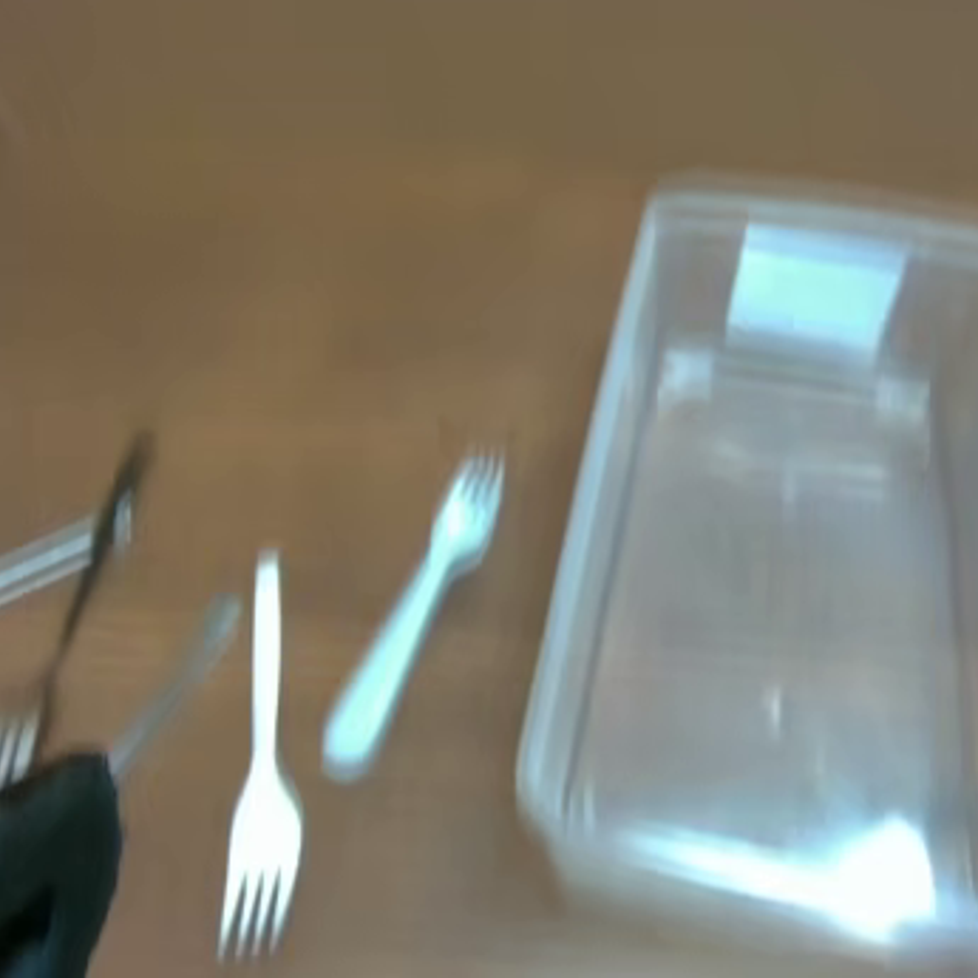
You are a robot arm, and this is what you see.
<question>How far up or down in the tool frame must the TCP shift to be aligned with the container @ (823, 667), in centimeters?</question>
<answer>Down by 18.5 cm</answer>
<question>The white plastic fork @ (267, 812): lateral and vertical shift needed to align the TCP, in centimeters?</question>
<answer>Left by 11.9 cm, then down by 20.8 cm</answer>
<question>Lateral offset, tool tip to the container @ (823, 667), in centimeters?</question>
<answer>Right by 11.2 cm</answer>
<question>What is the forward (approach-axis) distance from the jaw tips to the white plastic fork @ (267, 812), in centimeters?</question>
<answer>19.4 cm</answer>
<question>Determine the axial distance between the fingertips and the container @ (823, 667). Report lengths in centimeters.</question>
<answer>25.7 cm</answer>
